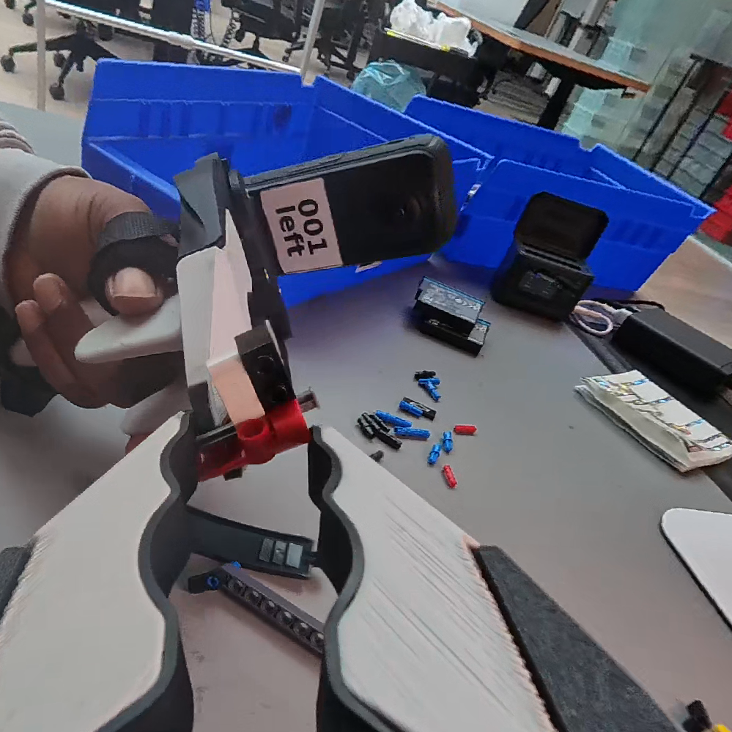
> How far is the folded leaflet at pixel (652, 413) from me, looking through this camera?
I'd estimate 50.5 centimeters.
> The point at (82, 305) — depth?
Close to 23.6 centimeters.
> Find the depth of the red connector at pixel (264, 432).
The depth is 13.5 centimeters.
